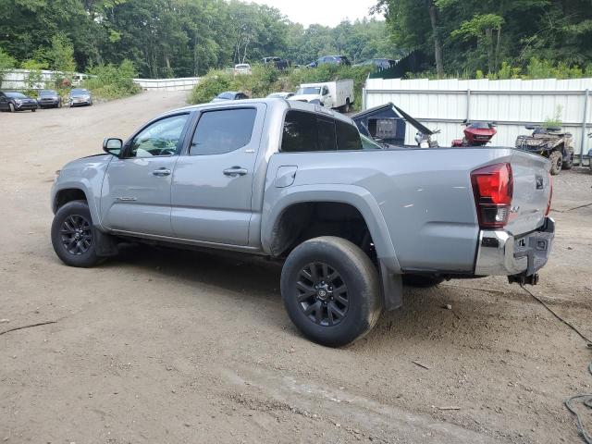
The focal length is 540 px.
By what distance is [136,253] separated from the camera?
6934mm

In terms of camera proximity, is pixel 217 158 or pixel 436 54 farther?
pixel 436 54

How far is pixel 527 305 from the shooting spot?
500 cm

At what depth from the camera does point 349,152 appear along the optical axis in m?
4.09

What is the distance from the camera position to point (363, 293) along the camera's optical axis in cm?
381

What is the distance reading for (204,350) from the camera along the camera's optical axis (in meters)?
4.03

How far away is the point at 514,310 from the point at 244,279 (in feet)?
9.01

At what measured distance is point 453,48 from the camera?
32438 mm

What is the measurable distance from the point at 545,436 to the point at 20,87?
42.3 m

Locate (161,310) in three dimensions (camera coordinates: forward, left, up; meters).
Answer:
(4.88, 1.22, -0.80)

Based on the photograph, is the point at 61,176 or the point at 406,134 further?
the point at 406,134

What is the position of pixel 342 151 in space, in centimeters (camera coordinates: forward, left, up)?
(416, -36, 55)

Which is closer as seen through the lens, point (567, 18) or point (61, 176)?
point (61, 176)

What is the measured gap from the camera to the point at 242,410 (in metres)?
3.21

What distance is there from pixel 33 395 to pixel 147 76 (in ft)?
253

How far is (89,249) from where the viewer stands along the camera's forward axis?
6.16 meters

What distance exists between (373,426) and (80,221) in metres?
4.53

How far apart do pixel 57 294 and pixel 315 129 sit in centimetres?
301

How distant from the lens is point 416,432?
2996mm

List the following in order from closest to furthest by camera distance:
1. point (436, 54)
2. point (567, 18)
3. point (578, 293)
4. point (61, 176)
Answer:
point (578, 293)
point (61, 176)
point (567, 18)
point (436, 54)

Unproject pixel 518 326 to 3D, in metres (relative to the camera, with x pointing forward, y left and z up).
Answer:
(4.53, -1.87, -0.88)

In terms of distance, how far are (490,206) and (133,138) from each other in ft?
13.0

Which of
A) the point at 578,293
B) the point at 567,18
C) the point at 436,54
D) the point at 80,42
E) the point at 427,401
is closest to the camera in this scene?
the point at 427,401
